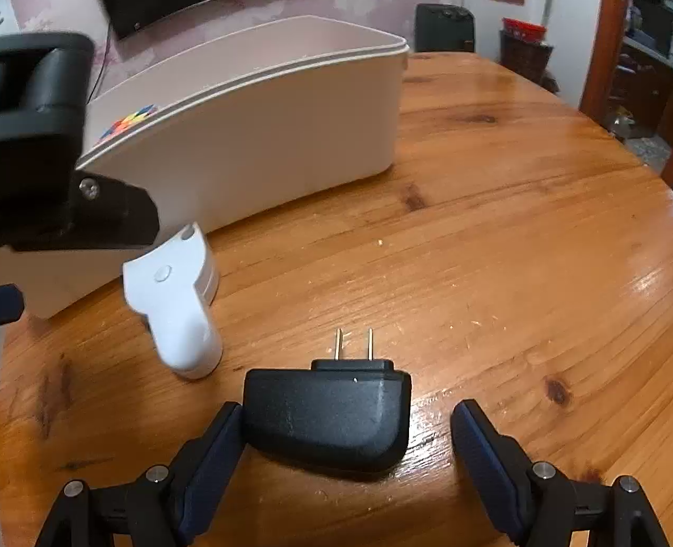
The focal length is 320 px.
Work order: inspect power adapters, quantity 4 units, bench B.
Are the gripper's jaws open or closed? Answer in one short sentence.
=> The gripper's jaws are open.
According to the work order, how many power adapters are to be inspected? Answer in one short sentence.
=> The work order calls for 4 units to be inspected.
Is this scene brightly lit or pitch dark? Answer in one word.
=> Bright
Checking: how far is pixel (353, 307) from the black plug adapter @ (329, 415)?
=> 59 mm
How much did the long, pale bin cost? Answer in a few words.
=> Can't tell from the photo.
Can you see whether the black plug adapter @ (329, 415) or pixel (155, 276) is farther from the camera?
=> Pixel (155, 276)
